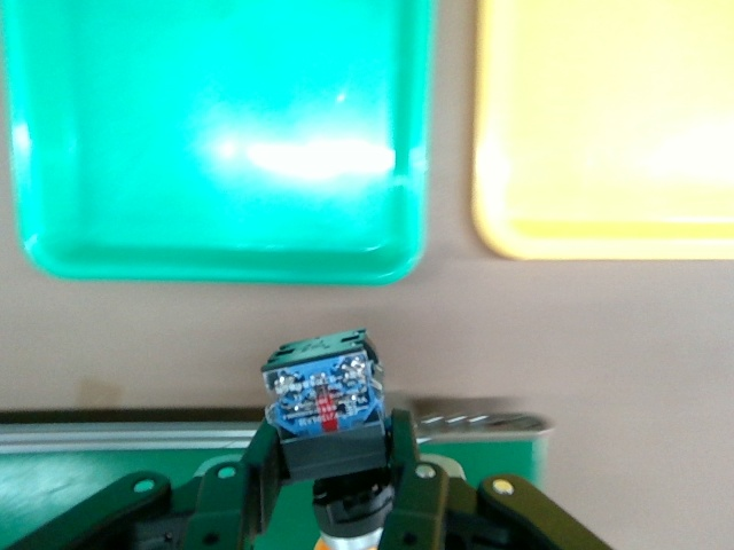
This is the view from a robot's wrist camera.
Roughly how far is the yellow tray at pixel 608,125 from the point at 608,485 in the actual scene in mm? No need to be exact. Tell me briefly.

About 282 mm apart.

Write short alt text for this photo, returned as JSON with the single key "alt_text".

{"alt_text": "A black robot gripper holds a small electrical component near a green tray and a yellow tray on a beige surface."}

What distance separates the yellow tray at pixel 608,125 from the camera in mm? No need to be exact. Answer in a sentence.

That's 312 mm.

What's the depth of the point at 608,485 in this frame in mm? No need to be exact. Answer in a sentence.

I'd say 358 mm.

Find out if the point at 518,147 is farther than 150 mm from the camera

Yes

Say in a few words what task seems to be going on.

Sorting parts into trays

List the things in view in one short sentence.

A green tray, a yellow tray, a black gripper, a small component with a clear blue-looking casing, and a green surface with a metallic edge are in view.

